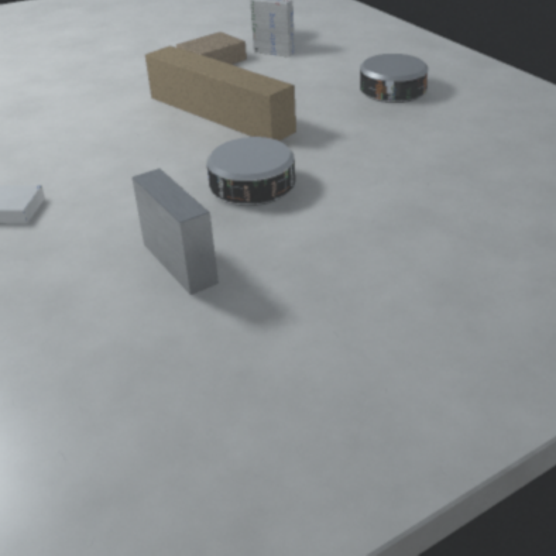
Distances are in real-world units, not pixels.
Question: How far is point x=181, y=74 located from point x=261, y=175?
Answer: 0.242 m.

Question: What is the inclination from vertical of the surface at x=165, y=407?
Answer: 90 degrees.

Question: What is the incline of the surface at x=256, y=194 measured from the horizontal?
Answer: 90 degrees.

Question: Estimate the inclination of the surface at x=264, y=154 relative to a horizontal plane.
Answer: 0 degrees.

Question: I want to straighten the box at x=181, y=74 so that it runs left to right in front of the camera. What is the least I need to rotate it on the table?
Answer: 43 degrees.

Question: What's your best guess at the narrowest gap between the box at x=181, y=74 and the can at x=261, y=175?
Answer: 0.047 m.

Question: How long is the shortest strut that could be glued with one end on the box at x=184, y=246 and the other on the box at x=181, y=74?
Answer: 0.193 m.

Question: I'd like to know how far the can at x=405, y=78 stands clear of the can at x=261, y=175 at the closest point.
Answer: 0.197 m.

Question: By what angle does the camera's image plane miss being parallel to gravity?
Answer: 37 degrees.

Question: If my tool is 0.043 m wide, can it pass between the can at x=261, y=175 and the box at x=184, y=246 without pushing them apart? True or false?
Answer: True.

